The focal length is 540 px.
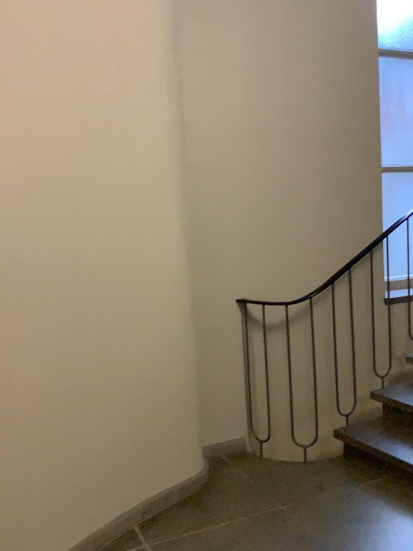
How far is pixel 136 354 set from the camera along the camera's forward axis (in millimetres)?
2560

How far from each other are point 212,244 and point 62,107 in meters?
1.28

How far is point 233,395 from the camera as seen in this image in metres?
3.28

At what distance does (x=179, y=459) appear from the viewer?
2.82 m

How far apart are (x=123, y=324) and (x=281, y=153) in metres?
1.54

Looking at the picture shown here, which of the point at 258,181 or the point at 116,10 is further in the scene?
the point at 258,181

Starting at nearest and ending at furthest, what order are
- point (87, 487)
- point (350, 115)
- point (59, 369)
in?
point (59, 369) < point (87, 487) < point (350, 115)

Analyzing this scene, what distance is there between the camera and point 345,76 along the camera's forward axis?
3491mm

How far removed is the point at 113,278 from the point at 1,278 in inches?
23.4

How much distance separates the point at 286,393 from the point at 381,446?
67cm

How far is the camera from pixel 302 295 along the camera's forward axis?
10.6ft

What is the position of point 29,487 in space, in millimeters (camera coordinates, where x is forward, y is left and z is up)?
(2069, 668, -796)

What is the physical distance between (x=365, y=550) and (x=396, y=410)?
1042 millimetres

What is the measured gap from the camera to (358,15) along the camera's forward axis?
3.50 meters

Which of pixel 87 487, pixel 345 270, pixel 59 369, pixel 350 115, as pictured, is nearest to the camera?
pixel 59 369

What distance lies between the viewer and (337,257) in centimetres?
355

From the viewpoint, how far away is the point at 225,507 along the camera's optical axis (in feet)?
8.64

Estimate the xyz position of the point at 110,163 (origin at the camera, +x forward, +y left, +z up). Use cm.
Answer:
(240, 43, 50)

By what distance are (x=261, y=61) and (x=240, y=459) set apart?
235 cm

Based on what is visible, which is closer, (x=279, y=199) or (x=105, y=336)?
(x=105, y=336)

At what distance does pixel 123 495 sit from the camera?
254 centimetres

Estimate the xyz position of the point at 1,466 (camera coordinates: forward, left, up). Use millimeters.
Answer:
(1941, 727, -677)

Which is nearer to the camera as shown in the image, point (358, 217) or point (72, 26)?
point (72, 26)
